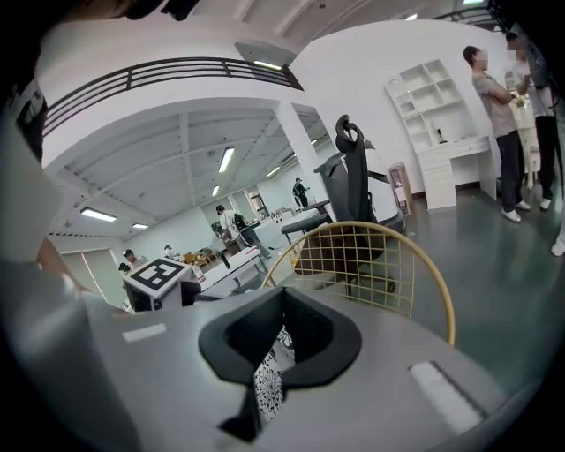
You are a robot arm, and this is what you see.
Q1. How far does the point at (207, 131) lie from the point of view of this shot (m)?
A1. 1.94

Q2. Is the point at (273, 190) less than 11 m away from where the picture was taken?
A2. yes

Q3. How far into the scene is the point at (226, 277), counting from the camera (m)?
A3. 1.14

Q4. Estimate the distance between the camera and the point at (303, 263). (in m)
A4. 0.46

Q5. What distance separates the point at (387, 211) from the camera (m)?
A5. 1.14

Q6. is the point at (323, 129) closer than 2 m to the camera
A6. no

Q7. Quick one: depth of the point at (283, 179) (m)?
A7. 5.45

